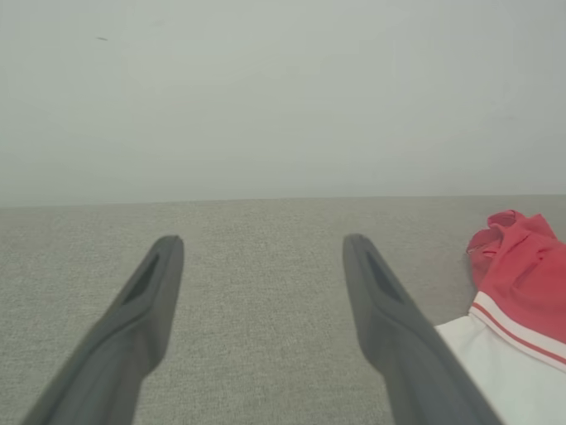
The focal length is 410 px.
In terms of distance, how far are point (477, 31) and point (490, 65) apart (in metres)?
0.060

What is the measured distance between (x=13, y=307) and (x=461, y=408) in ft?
1.041

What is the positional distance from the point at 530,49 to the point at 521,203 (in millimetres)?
286

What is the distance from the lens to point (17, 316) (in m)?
0.278

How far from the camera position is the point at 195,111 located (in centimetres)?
58.0

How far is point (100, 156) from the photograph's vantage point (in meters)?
0.581

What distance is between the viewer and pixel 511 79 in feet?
2.163

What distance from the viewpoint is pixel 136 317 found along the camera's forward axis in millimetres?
76

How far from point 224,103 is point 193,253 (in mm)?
296

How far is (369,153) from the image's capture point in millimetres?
667

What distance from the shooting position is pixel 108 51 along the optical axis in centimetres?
52.6

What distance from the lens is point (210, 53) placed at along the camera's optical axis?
55.2 cm

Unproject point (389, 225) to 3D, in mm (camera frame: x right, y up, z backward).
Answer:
(114, -14, -433)

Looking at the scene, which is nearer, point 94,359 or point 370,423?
point 94,359

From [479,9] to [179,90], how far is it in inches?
17.94

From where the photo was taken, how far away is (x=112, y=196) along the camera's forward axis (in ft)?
2.005

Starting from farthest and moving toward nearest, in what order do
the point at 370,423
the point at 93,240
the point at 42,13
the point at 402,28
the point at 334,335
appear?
the point at 402,28 → the point at 42,13 → the point at 93,240 → the point at 334,335 → the point at 370,423

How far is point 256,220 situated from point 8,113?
1.250 feet

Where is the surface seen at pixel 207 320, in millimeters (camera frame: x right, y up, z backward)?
(-53, -76, -286)

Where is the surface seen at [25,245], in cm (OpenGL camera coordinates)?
(-23.5, -3.0, -36.5)

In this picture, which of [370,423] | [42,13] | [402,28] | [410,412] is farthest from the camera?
[402,28]

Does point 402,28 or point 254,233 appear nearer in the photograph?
point 254,233

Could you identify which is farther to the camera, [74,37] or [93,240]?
[74,37]
